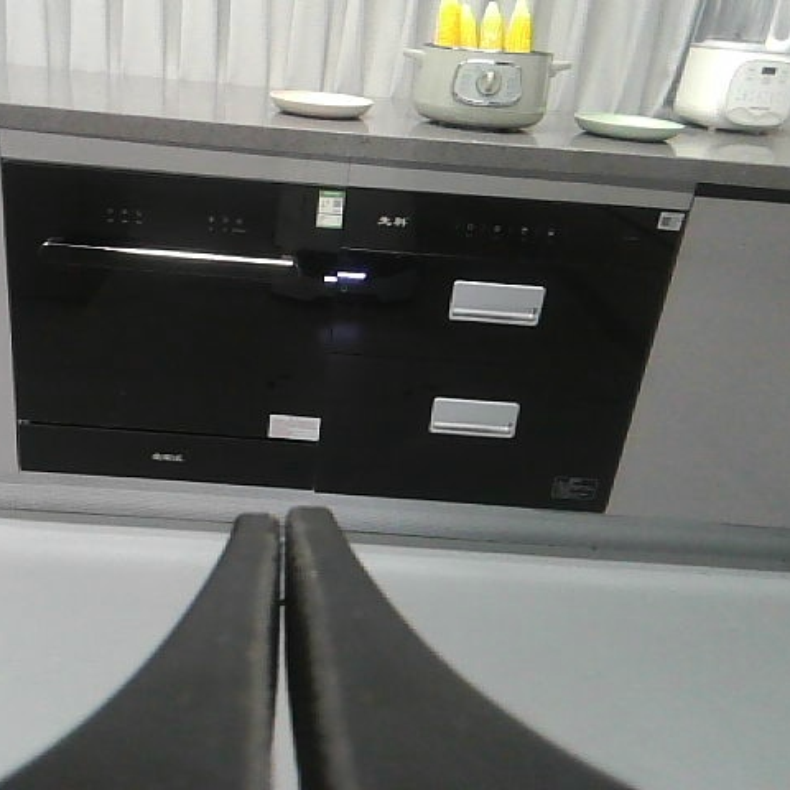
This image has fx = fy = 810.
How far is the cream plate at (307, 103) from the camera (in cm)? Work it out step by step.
Real span ~ 17.4 cm
Edge pixels: (273, 101), (368, 108)
Span in pixels = sqrt((368 - 273)**2 + (108 - 101)**2) = 95 px
Distance from the camera = focal length * real span / span in pixels = 810 * 17.4 / 95 = 148.4 cm
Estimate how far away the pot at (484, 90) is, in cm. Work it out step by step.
Real span ~ 12.5 cm
Edge pixels: (482, 127), (487, 52)
Span in pixels = sqrt((487 - 482)**2 + (127 - 52)**2) = 75 px
Distance from the camera = focal length * real span / span in pixels = 810 * 12.5 / 75 = 135.0 cm
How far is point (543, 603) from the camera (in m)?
1.548
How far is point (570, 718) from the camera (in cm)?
129.0
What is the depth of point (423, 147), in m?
1.352
